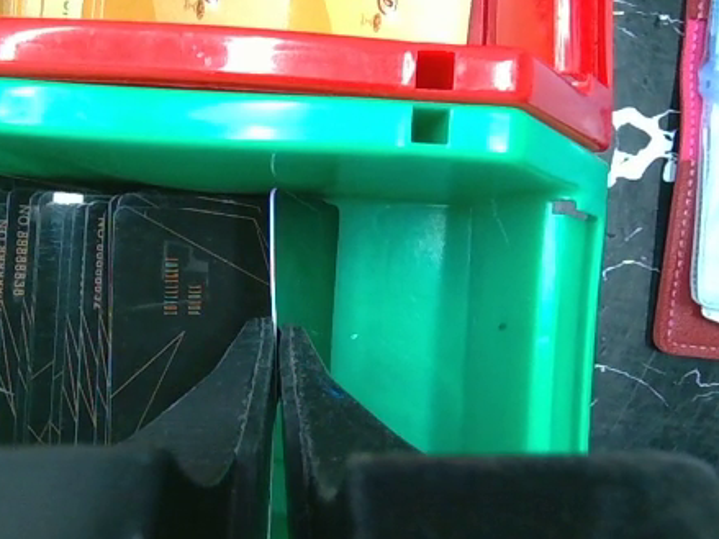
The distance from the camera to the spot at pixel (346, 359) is eight inches.
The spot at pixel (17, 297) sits six inches from the camera.
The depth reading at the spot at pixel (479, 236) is seven inches.
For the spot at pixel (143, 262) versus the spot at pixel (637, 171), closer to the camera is the spot at pixel (143, 262).
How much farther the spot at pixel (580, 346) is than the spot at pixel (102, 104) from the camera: two inches.
